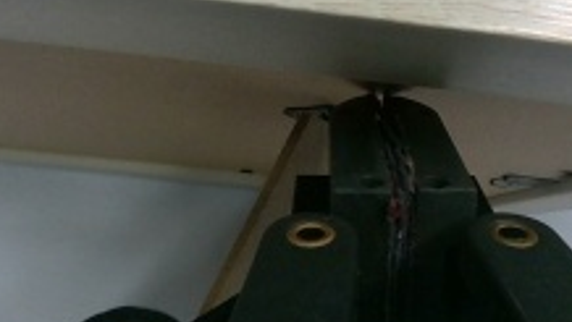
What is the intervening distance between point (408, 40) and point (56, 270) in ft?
0.65

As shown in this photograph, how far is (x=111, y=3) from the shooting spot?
7.4 centimetres

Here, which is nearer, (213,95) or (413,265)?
(413,265)

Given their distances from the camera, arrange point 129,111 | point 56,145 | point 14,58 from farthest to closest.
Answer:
point 56,145
point 129,111
point 14,58

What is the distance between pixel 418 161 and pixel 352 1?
27mm

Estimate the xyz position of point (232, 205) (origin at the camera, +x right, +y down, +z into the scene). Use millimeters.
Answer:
(-23, 19, 252)

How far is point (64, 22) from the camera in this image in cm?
8.0

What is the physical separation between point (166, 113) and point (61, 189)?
9.8 centimetres

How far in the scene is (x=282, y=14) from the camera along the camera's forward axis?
0.07 metres

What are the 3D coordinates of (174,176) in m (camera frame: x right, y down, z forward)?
(-0.048, 0.006, 0.253)

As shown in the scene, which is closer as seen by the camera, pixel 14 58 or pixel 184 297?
pixel 14 58

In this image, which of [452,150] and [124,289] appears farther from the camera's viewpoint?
[124,289]

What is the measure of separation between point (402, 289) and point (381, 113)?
36 mm

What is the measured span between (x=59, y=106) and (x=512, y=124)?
134mm

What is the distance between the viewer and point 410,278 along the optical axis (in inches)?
3.17

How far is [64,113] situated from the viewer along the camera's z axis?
0.19 meters

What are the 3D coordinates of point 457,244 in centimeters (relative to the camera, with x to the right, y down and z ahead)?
(2.3, 1.1, 7.4)

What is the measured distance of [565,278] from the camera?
2.50 inches

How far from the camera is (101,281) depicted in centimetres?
23.1

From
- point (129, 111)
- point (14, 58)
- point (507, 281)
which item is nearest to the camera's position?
point (507, 281)

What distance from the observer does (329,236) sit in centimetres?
7.2

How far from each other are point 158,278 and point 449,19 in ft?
0.62

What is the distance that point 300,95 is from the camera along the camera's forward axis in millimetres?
141
